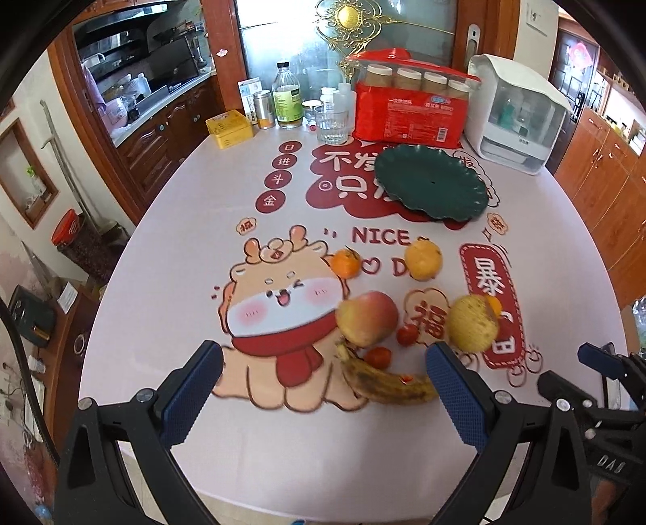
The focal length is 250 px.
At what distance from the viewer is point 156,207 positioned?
1.505 ft

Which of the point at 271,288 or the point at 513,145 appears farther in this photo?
the point at 513,145

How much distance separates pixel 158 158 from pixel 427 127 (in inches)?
58.78

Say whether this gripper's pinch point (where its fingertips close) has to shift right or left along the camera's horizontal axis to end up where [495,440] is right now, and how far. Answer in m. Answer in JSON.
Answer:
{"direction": "right", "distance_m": 0.050}

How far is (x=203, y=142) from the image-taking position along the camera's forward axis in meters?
0.608

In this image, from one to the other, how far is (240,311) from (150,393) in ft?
0.845

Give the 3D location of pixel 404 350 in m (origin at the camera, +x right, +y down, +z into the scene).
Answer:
(0.102, 0.094, 0.282)

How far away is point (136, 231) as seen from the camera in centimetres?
42.3

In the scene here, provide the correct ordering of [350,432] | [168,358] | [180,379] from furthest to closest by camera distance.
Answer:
[168,358]
[350,432]
[180,379]

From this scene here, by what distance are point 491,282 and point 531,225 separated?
0.234 meters

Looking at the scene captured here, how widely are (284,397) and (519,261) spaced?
43.6cm

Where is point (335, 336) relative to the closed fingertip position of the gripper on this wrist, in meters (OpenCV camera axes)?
(0.017, 0.042, 0.166)

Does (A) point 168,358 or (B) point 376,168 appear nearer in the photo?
(A) point 168,358

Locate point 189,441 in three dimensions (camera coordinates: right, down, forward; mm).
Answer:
(-164, 209, 225)

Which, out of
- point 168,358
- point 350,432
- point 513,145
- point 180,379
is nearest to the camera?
point 180,379

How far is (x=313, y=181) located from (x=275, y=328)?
295mm

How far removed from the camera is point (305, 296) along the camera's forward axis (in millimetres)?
328

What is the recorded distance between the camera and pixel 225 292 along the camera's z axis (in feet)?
1.099

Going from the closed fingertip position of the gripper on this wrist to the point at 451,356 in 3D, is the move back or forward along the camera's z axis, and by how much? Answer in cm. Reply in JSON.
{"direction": "back", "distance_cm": 3.9}

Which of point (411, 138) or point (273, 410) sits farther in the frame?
point (411, 138)

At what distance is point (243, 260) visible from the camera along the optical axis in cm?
36.3

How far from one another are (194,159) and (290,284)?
0.491 metres

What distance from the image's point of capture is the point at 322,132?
51.8 centimetres

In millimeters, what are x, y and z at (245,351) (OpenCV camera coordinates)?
(-95, 96, 290)

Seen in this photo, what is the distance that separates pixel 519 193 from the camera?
444 millimetres

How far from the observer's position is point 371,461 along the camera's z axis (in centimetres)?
21.3

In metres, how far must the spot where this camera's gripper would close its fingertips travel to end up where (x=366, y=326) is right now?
0.128
